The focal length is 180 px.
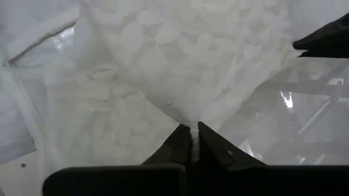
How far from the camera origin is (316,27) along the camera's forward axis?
0.262 meters

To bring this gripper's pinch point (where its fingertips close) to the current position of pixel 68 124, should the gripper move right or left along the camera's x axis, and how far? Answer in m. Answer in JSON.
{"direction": "left", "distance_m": 0.092}

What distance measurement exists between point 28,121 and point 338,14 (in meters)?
0.428

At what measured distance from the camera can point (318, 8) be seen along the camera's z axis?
264 mm

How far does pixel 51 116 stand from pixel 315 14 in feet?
1.176

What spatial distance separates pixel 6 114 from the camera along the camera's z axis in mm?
119

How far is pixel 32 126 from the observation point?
4.96 inches

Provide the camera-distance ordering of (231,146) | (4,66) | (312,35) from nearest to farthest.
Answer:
(231,146) < (4,66) < (312,35)

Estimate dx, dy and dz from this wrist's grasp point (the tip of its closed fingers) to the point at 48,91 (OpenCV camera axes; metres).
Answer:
(-0.103, -0.025, 0.019)

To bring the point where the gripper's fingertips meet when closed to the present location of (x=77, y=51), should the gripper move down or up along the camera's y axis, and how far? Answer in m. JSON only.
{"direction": "up", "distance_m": 0.055}

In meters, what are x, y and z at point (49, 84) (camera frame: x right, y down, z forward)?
(-0.093, -0.012, 0.128)

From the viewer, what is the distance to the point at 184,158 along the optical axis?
63mm

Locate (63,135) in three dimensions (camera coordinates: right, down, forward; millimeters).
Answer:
(-86, 27, 133)

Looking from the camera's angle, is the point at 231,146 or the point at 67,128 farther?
the point at 67,128

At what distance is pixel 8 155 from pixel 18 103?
3.7 centimetres

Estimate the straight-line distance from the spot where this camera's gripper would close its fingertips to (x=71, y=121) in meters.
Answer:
0.094

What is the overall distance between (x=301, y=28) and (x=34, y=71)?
316 mm

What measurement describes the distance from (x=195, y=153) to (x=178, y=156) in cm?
3.1

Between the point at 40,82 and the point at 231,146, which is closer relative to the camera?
the point at 231,146

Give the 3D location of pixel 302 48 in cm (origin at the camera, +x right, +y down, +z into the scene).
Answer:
(13.0, -5.3, 17.9)

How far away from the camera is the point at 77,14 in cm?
12.9

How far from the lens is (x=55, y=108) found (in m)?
0.130

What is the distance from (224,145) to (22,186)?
0.150 meters

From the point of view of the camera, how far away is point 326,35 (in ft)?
0.538

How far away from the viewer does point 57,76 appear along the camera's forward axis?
130 millimetres

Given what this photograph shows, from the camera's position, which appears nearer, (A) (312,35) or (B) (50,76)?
(B) (50,76)

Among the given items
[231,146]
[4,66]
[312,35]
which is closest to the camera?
[231,146]
